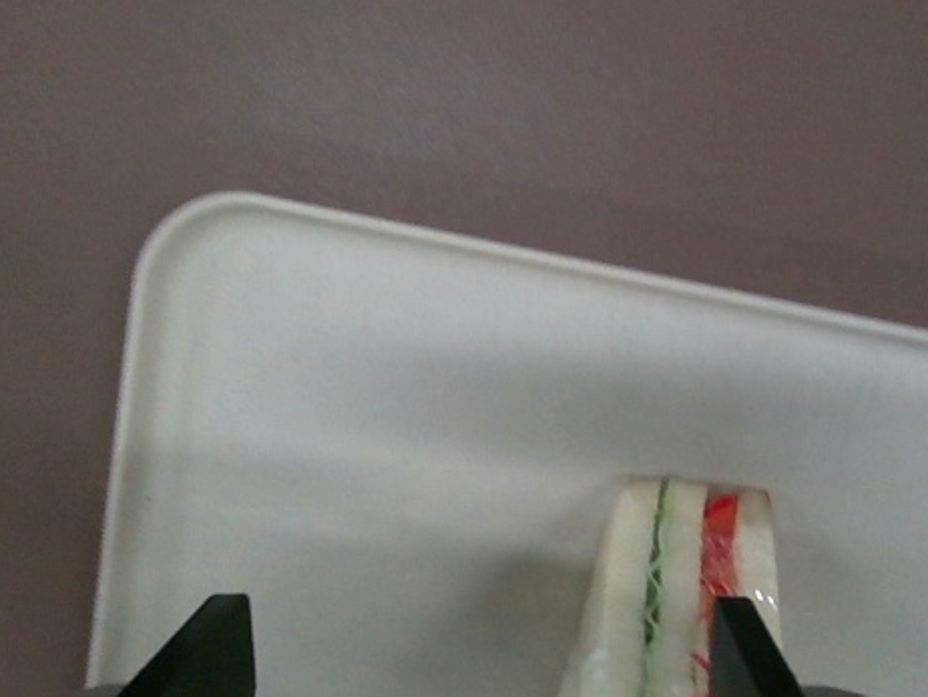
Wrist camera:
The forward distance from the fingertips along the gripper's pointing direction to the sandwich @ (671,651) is 0.025 meters.
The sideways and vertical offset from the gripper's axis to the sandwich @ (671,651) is 0.044 meters right and 0.025 meters down.
